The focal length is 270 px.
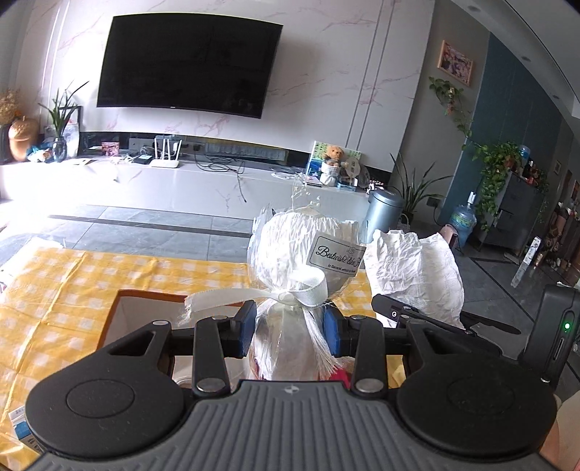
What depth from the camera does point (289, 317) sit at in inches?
4.88

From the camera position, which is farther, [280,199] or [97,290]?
[280,199]

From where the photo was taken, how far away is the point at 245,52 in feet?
4.470

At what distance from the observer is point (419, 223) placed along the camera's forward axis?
241.4 centimetres

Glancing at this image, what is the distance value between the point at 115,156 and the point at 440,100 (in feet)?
8.530

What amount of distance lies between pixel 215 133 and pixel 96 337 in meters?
1.629

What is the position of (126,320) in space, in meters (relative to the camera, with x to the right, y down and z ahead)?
(-0.271, 0.128, 0.375)

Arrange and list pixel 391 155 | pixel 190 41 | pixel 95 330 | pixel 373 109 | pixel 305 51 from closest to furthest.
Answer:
pixel 95 330
pixel 190 41
pixel 305 51
pixel 373 109
pixel 391 155

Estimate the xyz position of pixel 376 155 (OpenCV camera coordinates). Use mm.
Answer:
(671, -687, 1993)

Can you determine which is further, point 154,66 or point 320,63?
point 320,63

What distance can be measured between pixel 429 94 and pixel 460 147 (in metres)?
0.633

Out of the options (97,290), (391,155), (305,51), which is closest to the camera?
(97,290)

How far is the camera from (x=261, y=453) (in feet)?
0.136

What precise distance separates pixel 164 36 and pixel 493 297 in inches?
115.05

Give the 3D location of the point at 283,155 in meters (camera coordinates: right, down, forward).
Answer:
(-0.053, -0.627, 1.895)

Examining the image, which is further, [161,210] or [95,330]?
[161,210]

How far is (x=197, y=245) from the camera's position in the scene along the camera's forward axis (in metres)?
1.411

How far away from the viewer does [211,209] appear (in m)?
1.710

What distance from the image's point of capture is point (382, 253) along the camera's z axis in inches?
8.97

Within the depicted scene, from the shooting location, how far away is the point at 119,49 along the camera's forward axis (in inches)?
44.92

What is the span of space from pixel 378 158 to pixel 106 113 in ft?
6.896

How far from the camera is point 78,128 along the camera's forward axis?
4.558 feet

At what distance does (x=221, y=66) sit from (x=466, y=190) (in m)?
2.470
